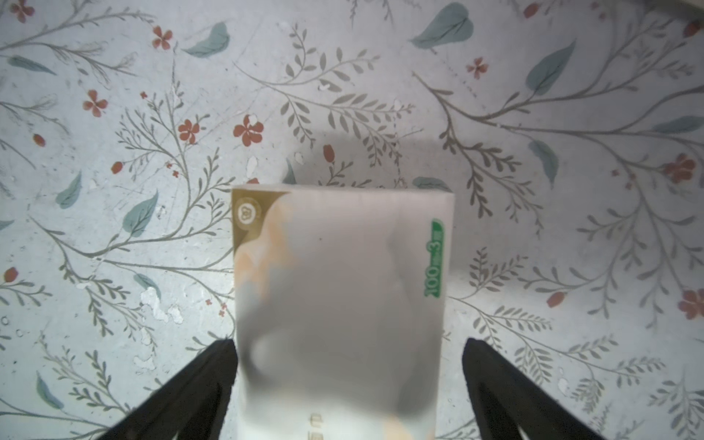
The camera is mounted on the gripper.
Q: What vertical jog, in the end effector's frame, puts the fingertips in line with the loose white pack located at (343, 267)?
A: 0.032 meters up
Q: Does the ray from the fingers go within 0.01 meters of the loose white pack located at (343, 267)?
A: No
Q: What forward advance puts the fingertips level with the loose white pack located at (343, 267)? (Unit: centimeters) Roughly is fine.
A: Approx. 1 centimeter
